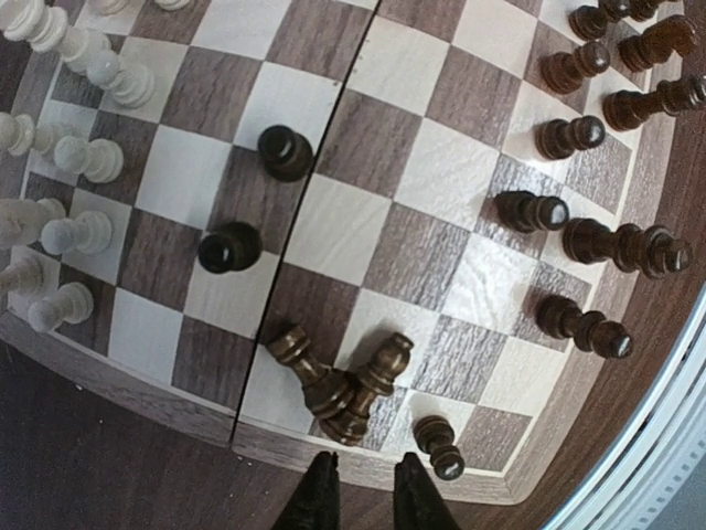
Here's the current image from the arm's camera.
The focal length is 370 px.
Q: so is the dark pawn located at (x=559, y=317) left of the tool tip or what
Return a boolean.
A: false
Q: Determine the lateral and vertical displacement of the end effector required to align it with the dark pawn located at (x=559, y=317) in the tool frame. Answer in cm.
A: right 6.9 cm, then up 2.3 cm
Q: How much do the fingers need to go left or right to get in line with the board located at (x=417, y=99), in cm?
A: right 1.6 cm
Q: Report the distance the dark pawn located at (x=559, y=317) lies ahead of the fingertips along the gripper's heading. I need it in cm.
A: around 4.2 cm
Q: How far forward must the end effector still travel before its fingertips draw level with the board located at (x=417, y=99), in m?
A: around 0.066 m
